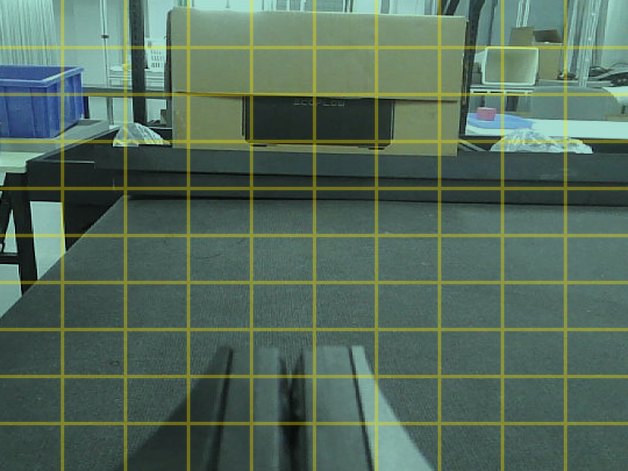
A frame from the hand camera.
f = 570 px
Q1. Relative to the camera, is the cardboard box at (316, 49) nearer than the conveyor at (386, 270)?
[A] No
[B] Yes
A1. A

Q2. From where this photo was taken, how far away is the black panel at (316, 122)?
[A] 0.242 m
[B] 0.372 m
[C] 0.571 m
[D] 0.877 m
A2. D

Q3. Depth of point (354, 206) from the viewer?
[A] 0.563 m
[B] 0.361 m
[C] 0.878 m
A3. C

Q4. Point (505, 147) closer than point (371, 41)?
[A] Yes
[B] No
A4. B

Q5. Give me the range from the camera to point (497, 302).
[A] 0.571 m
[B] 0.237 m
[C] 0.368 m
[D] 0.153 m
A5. A

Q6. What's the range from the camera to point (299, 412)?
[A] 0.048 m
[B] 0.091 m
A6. B

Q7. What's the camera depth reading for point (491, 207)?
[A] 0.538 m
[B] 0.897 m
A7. B

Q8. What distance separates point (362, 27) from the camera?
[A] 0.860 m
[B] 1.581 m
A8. A

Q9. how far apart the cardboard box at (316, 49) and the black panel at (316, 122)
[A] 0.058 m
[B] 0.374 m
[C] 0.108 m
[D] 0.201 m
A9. C

